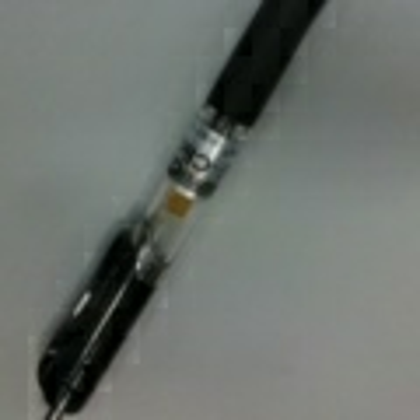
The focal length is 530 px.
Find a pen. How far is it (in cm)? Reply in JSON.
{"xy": [75, 358], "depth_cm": 13.4}
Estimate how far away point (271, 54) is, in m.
0.108
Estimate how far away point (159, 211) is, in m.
0.122
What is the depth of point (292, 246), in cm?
13.4
